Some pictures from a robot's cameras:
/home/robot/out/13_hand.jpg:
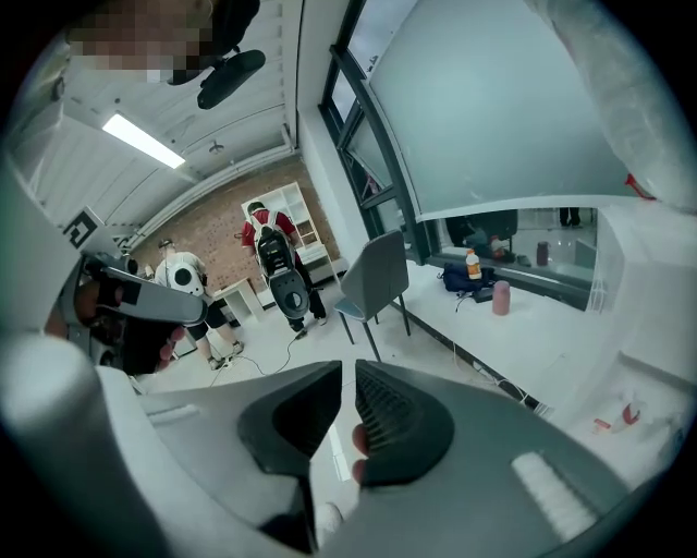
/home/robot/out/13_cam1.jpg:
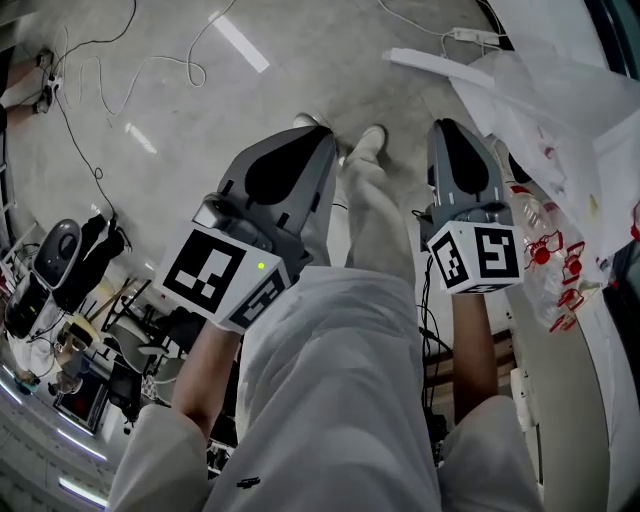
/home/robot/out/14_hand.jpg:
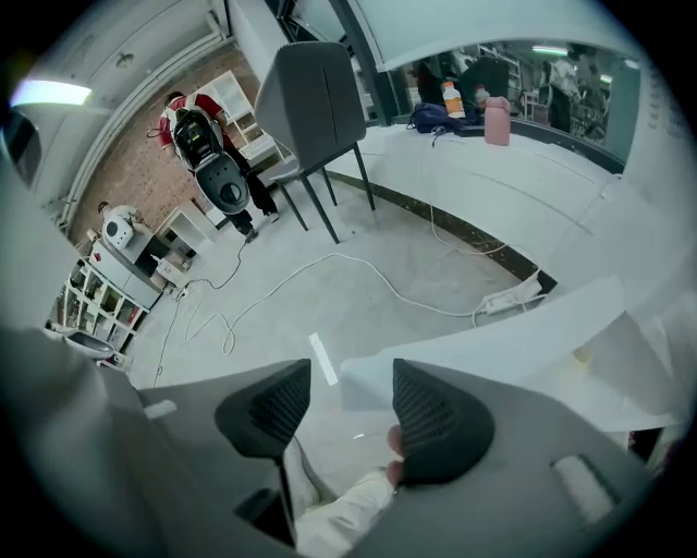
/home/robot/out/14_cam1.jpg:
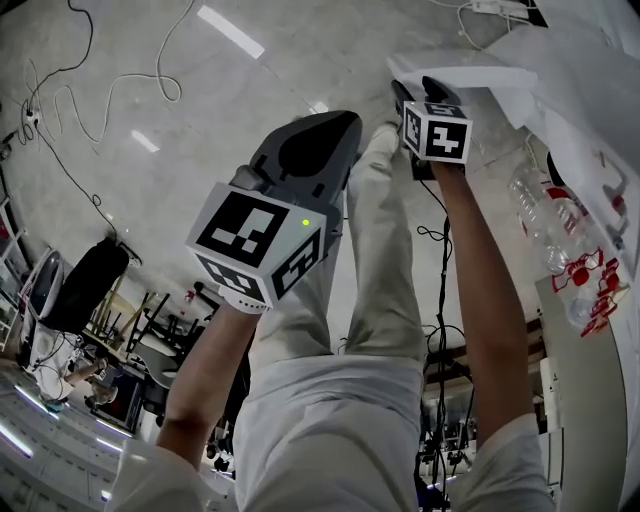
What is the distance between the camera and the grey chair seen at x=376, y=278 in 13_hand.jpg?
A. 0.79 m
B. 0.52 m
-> A.
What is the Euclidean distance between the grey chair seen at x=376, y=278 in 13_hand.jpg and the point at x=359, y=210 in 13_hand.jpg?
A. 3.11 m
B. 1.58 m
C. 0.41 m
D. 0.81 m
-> B.
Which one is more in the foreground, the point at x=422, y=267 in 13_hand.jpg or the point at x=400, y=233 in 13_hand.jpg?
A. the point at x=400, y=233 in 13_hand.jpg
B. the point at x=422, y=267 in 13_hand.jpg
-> A.
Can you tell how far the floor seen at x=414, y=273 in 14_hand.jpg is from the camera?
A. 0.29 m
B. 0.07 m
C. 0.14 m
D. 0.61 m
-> D.
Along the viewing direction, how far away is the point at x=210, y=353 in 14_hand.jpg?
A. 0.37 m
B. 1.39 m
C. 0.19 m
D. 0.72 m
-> D.
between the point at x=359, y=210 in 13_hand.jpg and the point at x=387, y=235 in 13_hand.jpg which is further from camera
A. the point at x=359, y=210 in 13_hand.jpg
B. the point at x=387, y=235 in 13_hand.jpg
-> A.
